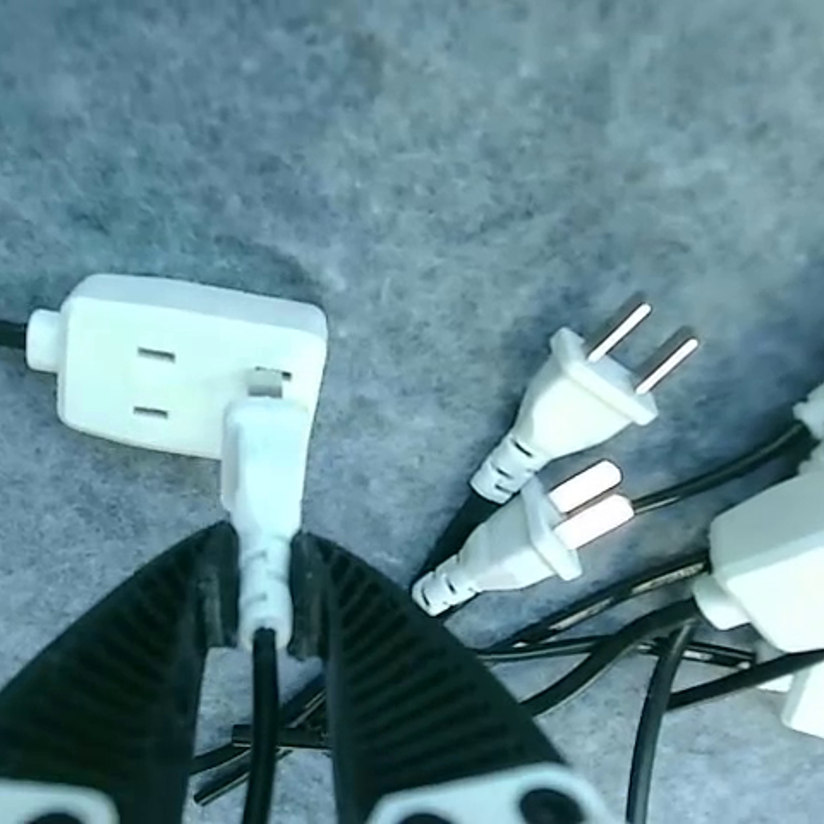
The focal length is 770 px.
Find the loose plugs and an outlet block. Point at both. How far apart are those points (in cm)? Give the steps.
Loose plugs: pixel (586, 400), depth ~ 15.0 cm
Outlet block: pixel (187, 368), depth ~ 14.1 cm
Offset across the image ~ 7.6 cm
Depth offset = 15.0 - 14.1 = 0.9 cm
Total distance = sqrt(offset across the image**2 + depth offset**2) = sqrt(7.6**2 + 0.9**2) = 7.7 cm
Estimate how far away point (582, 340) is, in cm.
15.2
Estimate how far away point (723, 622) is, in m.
0.159
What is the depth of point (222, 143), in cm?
14.1
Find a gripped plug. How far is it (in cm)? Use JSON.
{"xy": [261, 472], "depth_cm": 13.1}
